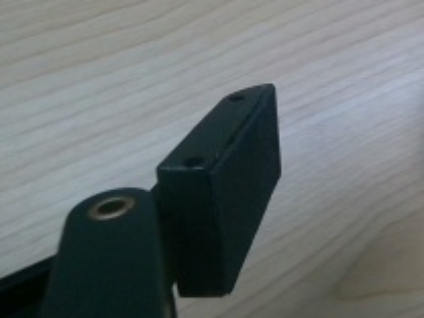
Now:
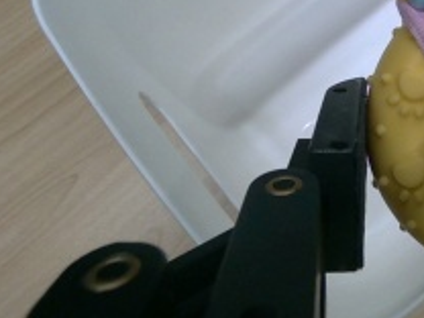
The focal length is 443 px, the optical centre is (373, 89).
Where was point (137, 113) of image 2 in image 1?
out of view
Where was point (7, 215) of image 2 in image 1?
out of view
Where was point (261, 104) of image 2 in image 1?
out of view
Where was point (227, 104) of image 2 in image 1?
out of view
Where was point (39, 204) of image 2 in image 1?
out of view
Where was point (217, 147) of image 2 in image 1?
out of view
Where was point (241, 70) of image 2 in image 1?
out of view
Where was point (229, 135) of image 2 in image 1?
out of view
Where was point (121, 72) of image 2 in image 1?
out of view
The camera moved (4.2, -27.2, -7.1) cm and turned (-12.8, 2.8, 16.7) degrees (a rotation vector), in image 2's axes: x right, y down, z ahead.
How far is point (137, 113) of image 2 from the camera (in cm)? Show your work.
Same point in image 1: out of view, so can't triangulate
Depth by eye ≈ 16.3 cm
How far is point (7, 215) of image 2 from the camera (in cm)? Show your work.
Same point in image 1: out of view, so can't triangulate
Depth by eye ≈ 26.9 cm
